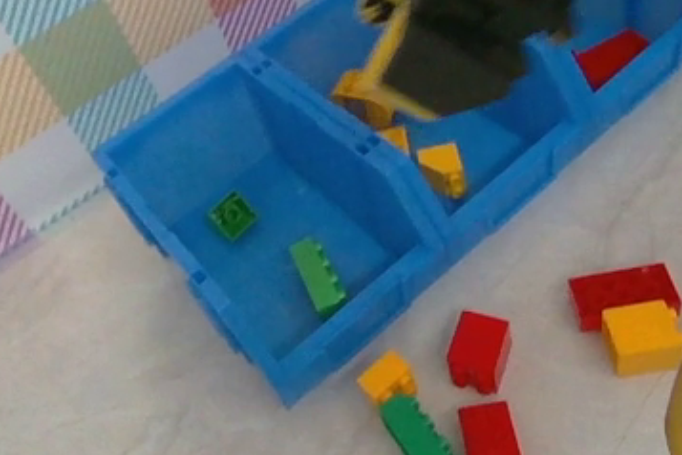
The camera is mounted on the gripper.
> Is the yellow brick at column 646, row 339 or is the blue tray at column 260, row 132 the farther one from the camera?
the blue tray
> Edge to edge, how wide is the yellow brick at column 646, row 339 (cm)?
4.2 cm
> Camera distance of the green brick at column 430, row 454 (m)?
0.449 m
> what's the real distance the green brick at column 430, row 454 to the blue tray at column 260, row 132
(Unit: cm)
31.2 cm
